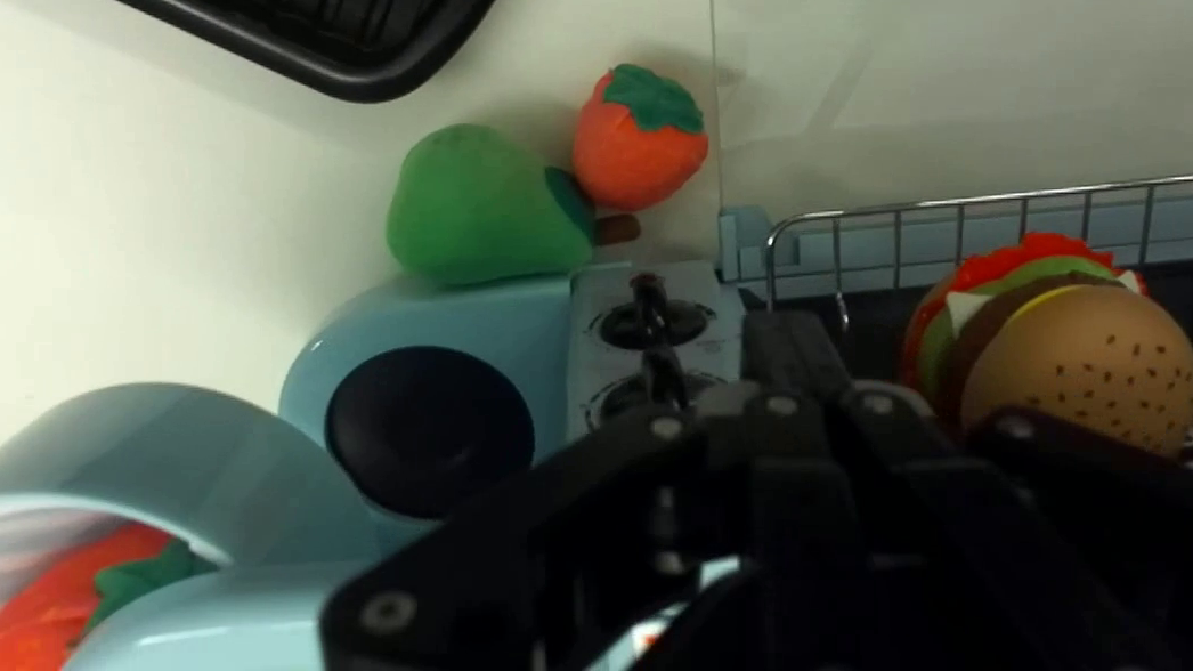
Sliding the lid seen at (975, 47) straight sideways out of the frame, which way is the longer trip, right or left?
left
To make space for a caption beside the lid, away from the green toy fruit seen at (488, 221), should the image be padded on the left or right edge?
right
Suppose a haze effect is added that grows stronger toward the bottom of the picture; which of the green toy fruit seen at (488, 221) or the lid looks hazier?
the green toy fruit
